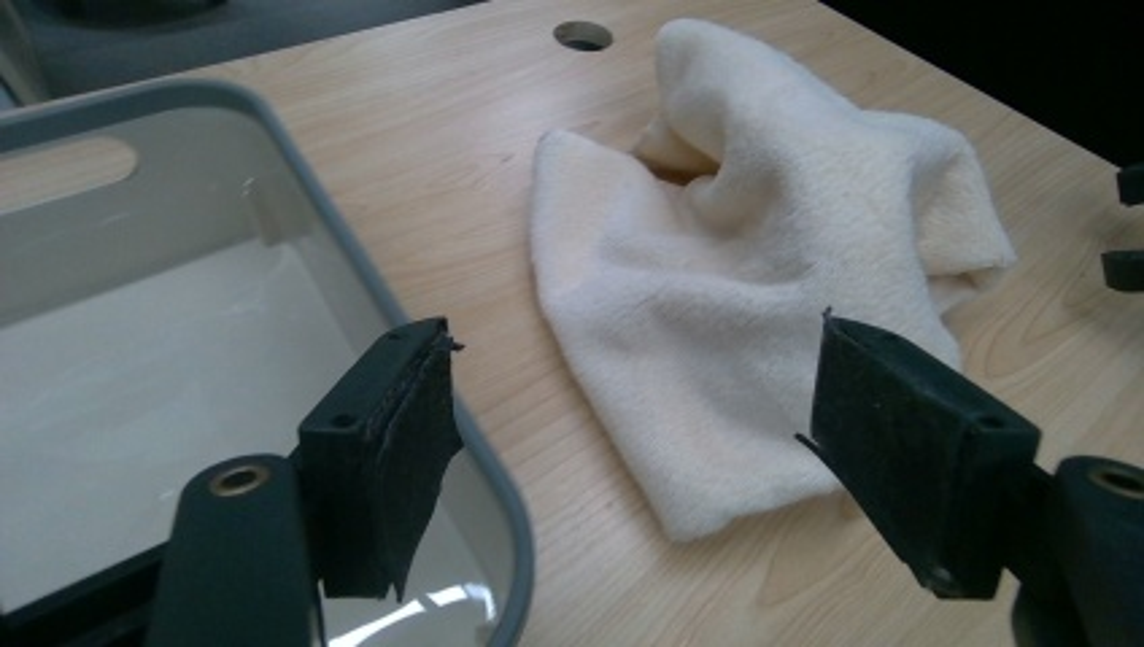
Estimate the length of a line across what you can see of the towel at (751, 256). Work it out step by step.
Physical size ~ 20.0 cm
Opposite edges: (591, 403), (906, 116)
Size in pixels = sqrt((906 - 591)**2 + (403 - 116)**2) = 426 px
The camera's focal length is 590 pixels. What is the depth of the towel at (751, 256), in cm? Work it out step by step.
Distance from the camera = focal length * physical size / size in pixels = 590 * 20.0 / 426 = 27.7 cm
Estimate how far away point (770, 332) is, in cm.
24.7
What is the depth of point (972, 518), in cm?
6.8
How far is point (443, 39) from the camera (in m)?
0.457
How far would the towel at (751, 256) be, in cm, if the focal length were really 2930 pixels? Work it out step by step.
Distance from the camera = focal length * physical size / size in pixels = 2930 * 20.0 / 426 = 137.6 cm
